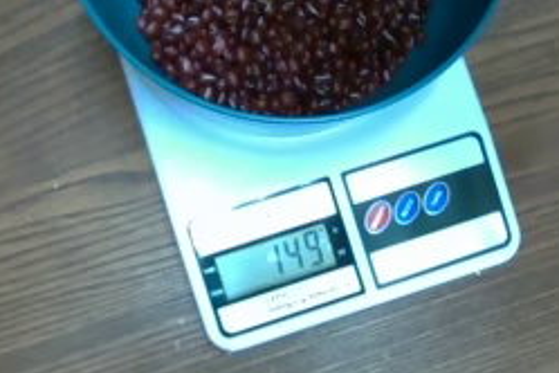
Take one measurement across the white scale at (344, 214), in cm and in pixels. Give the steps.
Physical size ≈ 15.2 cm
Edges: (169, 210), (483, 115)
Size in the image = √((483 - 169)² + (210 - 115)²) = 328 px
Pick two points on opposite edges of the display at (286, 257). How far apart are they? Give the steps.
Physical size ≈ 5.3 cm
Edges: (220, 279), (332, 243)
Size in the image = √((332 - 220)² + (279 - 243)²) = 118 px
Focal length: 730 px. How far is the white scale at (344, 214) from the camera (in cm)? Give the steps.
Depth = focal length × physical size / size in the image = 730 × 15.2 / 328 = 33.8 cm
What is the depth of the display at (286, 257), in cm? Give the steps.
Depth = focal length × physical size / size in the image = 730 × 5.3 / 118 = 32.8 cm
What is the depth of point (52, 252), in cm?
34.5
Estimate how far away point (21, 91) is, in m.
0.353
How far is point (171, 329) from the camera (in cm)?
34.5
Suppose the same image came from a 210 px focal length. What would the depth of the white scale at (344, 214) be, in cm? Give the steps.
Depth = focal length × physical size / size in the image = 210 × 15.2 / 328 = 9.7 cm
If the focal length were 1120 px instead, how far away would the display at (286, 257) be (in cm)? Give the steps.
Depth = focal length × physical size / size in the image = 1120 × 5.3 / 118 = 50.3 cm
